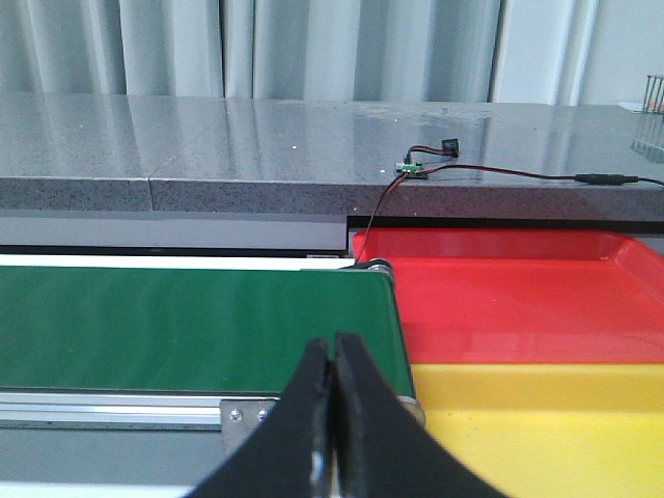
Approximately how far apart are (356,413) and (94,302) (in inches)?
13.43

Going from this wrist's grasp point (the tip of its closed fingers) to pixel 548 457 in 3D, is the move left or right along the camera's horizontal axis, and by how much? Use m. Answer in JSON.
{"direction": "right", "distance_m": 0.139}

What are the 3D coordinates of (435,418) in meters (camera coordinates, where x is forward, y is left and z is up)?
(0.363, -0.075, -0.129)

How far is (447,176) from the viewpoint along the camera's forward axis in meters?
0.590

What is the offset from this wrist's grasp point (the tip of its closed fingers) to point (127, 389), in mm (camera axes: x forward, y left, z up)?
(175, 117, -55)

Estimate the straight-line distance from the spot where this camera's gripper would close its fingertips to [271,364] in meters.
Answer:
0.204

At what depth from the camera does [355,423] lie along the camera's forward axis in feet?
0.257

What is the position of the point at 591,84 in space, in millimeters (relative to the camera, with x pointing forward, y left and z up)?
(1129, -577, 334)

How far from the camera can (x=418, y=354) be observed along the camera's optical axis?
0.437 metres

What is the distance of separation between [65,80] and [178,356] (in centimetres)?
103.7

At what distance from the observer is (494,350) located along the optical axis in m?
0.442

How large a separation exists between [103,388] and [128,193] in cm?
31.7

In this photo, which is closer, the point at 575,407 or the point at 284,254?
the point at 575,407

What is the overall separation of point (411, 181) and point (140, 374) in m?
0.367

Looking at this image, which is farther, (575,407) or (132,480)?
(575,407)

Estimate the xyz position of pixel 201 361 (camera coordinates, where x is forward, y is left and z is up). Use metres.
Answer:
(0.314, 0.078, -0.076)

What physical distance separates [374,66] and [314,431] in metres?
1.134

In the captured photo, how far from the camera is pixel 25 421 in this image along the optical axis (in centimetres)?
29.3

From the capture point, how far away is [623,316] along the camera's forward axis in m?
0.498

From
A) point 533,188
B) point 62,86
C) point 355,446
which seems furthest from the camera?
point 62,86

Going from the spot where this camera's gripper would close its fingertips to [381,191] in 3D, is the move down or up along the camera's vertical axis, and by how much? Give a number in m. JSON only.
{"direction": "up", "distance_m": 0.082}

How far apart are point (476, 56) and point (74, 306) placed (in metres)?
1.005

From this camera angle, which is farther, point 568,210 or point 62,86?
point 62,86

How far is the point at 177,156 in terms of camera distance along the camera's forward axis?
2.138 feet

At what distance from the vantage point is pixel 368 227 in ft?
1.922

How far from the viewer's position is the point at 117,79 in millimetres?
1132

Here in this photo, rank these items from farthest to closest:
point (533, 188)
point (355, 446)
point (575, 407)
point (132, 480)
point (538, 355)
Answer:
point (533, 188)
point (538, 355)
point (575, 407)
point (132, 480)
point (355, 446)
